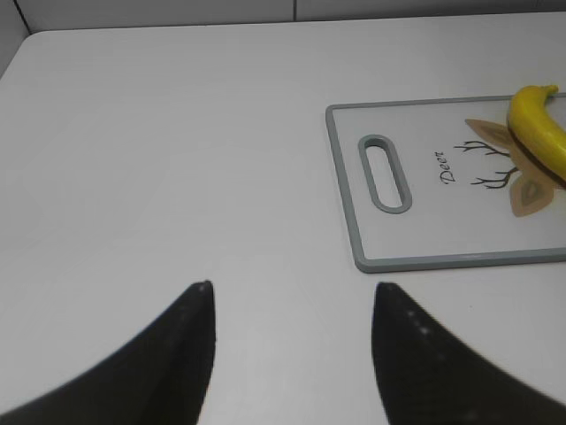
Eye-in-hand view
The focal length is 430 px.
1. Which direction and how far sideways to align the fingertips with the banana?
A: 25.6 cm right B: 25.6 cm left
A
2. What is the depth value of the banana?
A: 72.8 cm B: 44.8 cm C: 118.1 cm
B
